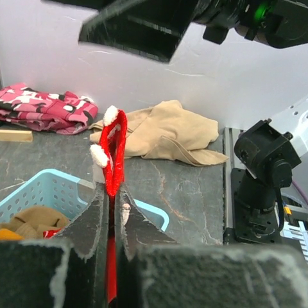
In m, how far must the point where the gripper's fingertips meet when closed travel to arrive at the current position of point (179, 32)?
0.145

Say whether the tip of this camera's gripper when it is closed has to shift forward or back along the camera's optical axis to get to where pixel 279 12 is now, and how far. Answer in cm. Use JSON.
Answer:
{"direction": "forward", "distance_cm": 14.8}

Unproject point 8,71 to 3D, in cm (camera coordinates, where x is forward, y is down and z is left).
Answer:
(83.1, -26.5, 46.7)

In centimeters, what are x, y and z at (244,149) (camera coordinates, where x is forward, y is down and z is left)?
(46.9, -0.7, -14.3)

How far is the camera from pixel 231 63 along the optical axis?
28.25 inches

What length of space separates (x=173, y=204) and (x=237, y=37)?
43.5 cm

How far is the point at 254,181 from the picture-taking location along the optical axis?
0.489 m

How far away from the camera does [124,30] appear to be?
0.671ft

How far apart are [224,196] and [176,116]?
21.5 cm

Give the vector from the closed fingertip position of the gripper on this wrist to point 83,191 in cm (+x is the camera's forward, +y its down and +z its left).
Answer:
(25.6, 3.7, 8.3)

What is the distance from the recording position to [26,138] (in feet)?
2.047

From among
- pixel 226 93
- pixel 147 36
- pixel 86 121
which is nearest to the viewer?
pixel 147 36

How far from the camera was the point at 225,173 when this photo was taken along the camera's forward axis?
2.028 feet

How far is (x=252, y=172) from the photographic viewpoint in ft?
1.524

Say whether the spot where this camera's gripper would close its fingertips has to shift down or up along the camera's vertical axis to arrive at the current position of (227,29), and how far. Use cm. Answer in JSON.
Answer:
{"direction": "up", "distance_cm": 16.0}

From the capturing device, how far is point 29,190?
38.9 centimetres

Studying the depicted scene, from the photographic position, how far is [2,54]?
2.640 feet

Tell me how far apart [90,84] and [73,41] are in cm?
12.8

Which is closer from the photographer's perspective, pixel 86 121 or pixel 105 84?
pixel 86 121

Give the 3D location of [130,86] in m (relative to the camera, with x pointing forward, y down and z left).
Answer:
(0.790, -0.193, 0.067)

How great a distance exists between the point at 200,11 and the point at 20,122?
548 millimetres

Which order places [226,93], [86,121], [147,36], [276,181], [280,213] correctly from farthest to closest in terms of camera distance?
[226,93]
[86,121]
[280,213]
[276,181]
[147,36]

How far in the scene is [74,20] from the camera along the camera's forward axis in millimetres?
721

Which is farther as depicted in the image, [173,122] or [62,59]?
[62,59]

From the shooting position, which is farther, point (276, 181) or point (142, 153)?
point (142, 153)

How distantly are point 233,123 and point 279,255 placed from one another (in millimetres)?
793

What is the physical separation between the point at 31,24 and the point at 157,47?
2.238 feet
